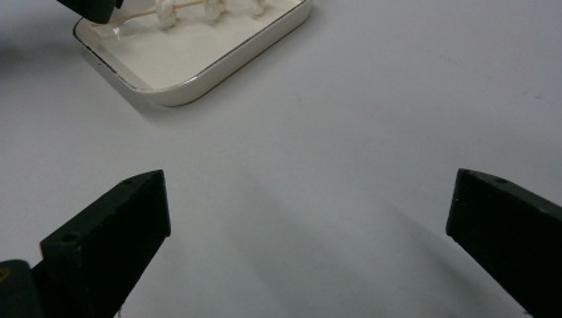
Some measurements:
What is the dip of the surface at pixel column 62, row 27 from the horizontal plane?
about 0°
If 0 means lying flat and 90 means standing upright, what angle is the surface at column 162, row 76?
about 1°
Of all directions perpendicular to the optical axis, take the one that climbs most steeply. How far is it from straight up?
about 54°
